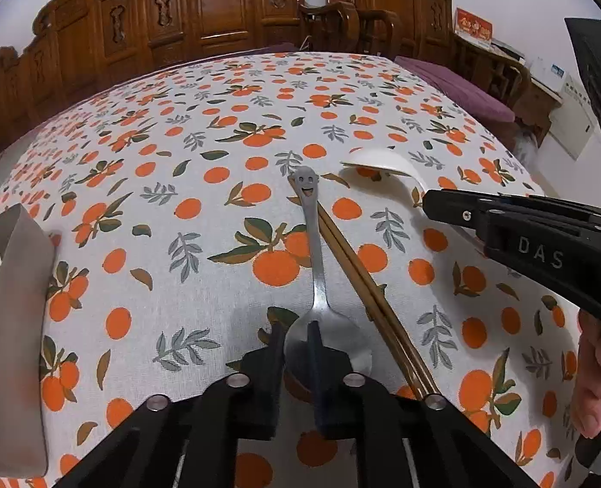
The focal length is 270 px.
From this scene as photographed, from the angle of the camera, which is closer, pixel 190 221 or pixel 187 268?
pixel 187 268

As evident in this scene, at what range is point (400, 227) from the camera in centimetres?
17.8

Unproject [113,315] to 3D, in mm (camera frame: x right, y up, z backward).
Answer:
(-117, -43, -131)

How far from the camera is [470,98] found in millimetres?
667

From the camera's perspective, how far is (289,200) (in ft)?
0.620

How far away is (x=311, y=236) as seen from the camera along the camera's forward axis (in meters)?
0.169

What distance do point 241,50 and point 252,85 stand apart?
2.733 ft

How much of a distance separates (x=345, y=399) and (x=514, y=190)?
300 mm

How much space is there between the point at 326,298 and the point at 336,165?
0.121 meters

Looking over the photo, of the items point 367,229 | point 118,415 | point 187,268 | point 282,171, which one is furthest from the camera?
point 282,171

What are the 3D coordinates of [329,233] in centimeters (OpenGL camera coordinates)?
(1.9, 0.7, -17.0)

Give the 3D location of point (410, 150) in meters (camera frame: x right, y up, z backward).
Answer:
(0.111, 0.096, -0.240)

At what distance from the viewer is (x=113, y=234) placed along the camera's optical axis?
0.551 ft

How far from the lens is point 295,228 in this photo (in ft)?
0.570

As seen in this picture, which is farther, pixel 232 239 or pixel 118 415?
pixel 232 239

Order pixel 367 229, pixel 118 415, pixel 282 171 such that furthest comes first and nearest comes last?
pixel 282 171 → pixel 367 229 → pixel 118 415

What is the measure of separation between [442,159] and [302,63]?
1.125 feet

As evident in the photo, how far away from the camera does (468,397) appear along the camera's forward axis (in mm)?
109

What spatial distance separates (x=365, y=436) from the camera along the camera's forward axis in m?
0.051

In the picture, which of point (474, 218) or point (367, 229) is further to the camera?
point (367, 229)

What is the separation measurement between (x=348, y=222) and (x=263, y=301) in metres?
0.079

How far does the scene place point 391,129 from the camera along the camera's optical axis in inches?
10.38

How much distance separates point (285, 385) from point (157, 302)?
0.089 meters
